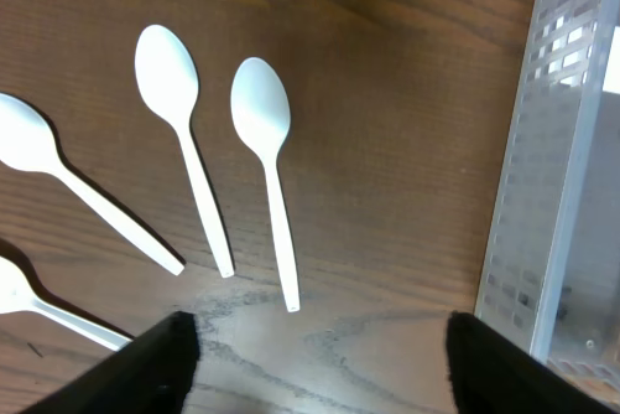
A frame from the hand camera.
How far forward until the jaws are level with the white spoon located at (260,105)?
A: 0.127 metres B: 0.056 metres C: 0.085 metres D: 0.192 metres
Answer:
D
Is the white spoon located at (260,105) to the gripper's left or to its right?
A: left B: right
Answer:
A
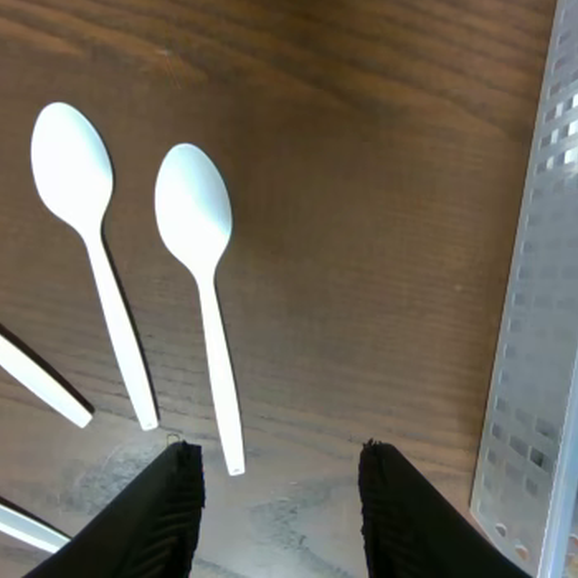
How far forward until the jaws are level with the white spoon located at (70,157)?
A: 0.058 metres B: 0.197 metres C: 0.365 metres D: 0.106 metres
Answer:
B
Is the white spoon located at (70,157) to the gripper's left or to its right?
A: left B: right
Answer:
A
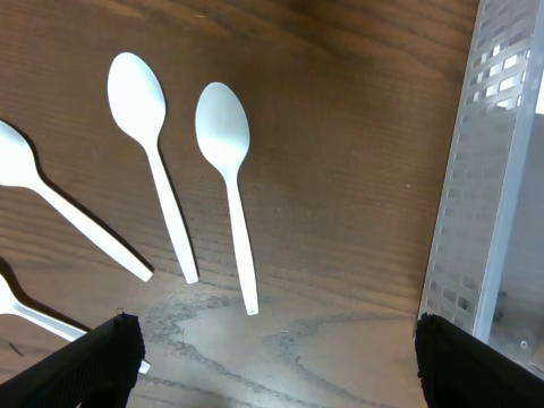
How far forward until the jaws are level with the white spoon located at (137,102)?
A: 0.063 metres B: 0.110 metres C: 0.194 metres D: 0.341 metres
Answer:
C
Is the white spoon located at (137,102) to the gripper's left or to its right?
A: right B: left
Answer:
B
